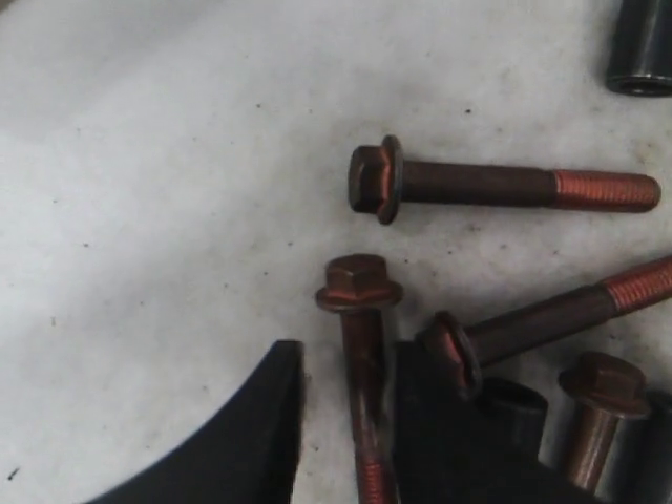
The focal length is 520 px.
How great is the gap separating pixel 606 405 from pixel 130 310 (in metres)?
0.115

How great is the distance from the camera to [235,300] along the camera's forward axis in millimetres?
129

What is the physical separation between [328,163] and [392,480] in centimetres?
7.8

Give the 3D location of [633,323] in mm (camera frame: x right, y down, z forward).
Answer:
(77, 25, 136)

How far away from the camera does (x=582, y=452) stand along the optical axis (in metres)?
0.127

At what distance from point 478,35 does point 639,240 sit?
67 mm

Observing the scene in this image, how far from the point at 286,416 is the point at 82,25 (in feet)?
0.322

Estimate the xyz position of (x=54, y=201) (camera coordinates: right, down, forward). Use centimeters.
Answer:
(-6.7, -0.7, 12.4)

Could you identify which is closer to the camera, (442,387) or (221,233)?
(442,387)

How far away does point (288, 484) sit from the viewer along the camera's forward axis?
0.100m

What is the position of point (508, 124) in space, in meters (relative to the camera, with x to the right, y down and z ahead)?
(0.042, -0.026, 0.129)

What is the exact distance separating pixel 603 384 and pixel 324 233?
0.243ft

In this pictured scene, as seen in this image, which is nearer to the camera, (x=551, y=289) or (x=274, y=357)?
(x=274, y=357)

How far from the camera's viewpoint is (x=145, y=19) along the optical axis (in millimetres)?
121

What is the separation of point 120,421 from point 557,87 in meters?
0.136

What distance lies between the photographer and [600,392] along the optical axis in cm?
12.2

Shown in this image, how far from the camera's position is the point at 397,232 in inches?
5.11

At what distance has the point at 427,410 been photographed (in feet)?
0.277

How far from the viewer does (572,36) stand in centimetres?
12.7

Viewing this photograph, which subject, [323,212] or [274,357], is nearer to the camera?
[274,357]

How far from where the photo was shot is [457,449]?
0.239 ft
